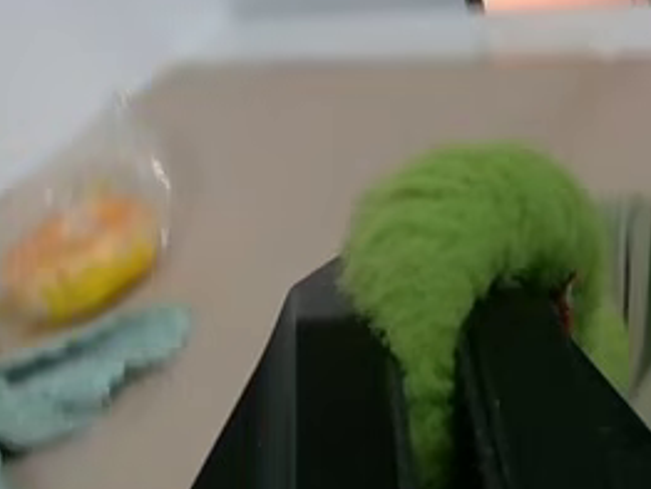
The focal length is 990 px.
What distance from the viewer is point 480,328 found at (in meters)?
0.072

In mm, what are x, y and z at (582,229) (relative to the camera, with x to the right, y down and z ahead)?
(24, -1, 92)

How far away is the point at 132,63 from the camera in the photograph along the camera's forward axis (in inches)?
32.76

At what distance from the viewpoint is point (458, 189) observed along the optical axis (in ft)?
0.261

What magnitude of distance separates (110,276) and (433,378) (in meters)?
0.478

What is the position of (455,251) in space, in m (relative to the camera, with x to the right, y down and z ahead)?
(0.010, 0.001, 0.076)

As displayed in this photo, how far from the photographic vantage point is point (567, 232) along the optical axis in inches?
3.52

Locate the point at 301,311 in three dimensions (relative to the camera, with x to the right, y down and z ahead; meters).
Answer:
(-0.002, 0.005, 0.074)

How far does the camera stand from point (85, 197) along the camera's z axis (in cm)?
58.0

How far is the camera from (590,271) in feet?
0.310

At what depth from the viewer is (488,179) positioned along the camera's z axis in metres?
0.082

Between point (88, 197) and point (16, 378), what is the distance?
138mm

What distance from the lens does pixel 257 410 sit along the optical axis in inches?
2.66

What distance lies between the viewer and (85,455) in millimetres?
445
